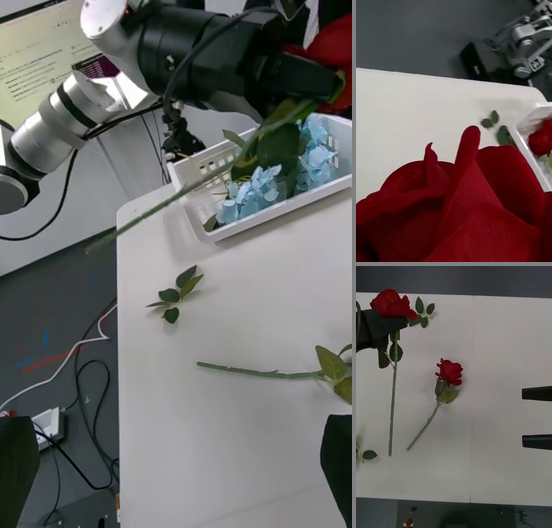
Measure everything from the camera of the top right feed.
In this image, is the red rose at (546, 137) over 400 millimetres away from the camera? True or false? True
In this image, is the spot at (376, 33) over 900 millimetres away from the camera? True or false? True
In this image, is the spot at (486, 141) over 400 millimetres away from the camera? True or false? True
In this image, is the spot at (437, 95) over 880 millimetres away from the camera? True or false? False
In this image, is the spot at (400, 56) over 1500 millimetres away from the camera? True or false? True
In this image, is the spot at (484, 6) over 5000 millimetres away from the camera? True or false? False
